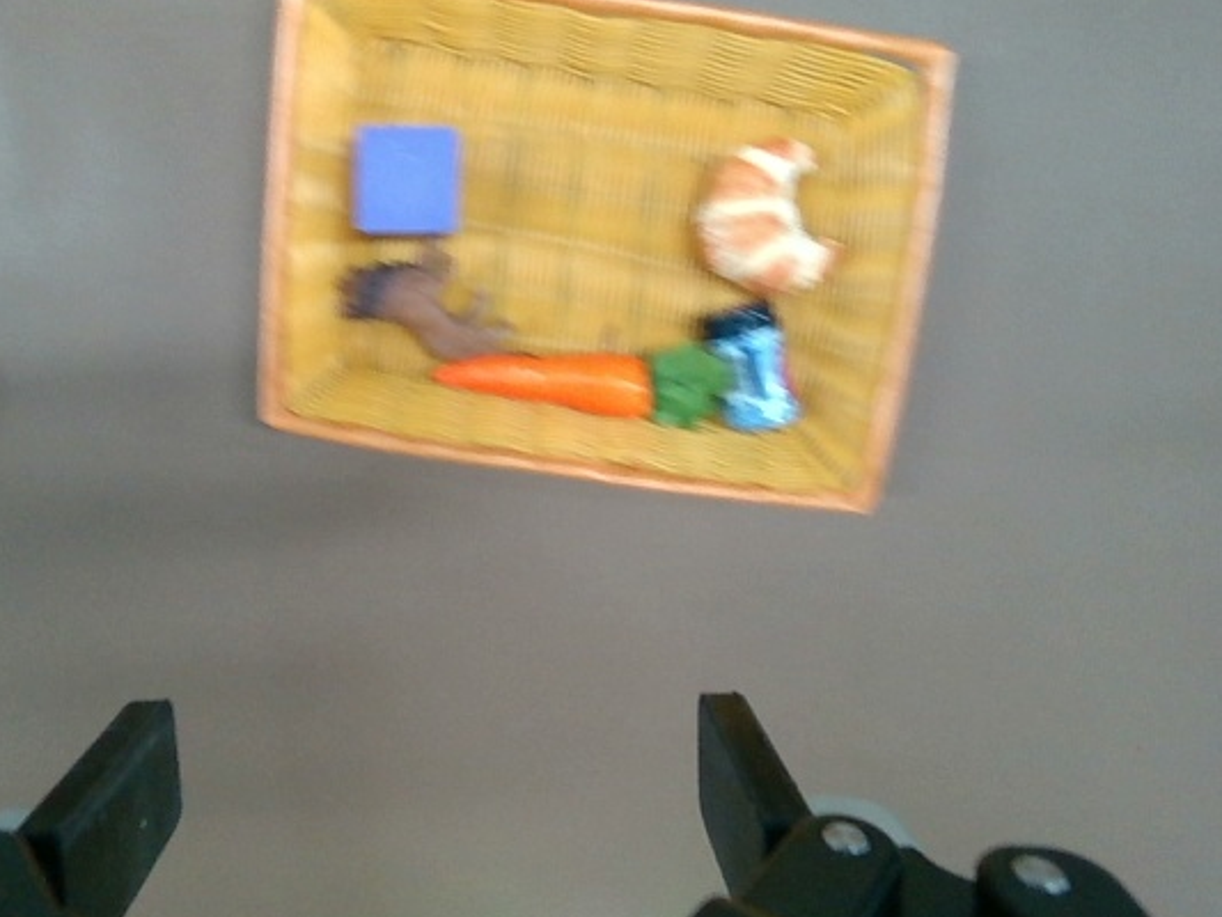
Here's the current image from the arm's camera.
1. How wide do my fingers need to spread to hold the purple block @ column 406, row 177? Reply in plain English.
In reality, the purple block @ column 406, row 177 is 6.1 centimetres wide.
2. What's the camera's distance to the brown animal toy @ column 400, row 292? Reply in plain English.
The camera sees the brown animal toy @ column 400, row 292 at a depth of 57.9 centimetres.
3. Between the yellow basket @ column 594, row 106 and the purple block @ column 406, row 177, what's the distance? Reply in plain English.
The direct distance between the yellow basket @ column 594, row 106 and the purple block @ column 406, row 177 works out to 14.0 centimetres.
